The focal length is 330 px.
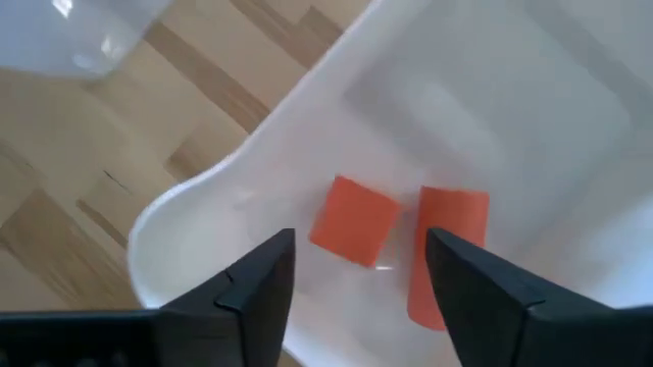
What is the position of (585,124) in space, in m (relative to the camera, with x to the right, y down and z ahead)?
(0.126, -0.029, 0.163)

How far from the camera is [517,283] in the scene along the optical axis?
0.07 metres

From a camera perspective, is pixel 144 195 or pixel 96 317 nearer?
pixel 96 317

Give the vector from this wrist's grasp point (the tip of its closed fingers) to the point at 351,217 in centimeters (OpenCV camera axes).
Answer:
(-0.2, -0.4, 3.6)

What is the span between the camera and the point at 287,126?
170mm

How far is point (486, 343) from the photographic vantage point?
0.07m

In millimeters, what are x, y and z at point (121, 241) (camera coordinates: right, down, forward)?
(-112, 30, 175)

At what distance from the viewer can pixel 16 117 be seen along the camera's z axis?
17.5 cm

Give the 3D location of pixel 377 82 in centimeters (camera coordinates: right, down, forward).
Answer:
(2.3, -5.1, 16.7)

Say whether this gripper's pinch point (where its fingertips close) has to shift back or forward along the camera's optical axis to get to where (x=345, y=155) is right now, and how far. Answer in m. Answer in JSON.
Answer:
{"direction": "forward", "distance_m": 0.059}

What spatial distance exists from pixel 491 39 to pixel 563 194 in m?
0.09

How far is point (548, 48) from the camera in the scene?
162mm

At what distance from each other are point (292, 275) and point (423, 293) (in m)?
0.07

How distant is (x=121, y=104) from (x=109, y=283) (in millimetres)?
96

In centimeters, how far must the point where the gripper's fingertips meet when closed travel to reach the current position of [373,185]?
6.3

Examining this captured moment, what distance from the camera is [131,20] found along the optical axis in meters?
0.17

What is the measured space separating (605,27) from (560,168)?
6.6cm

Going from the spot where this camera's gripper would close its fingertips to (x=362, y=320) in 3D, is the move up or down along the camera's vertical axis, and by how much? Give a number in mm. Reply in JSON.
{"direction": "down", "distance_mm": 52}

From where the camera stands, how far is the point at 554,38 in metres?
0.16

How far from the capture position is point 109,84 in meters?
0.17

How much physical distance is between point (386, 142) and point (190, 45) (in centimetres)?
11.3

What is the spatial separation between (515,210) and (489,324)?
113 millimetres

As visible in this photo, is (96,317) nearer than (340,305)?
Yes

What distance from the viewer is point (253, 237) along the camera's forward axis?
17.1cm
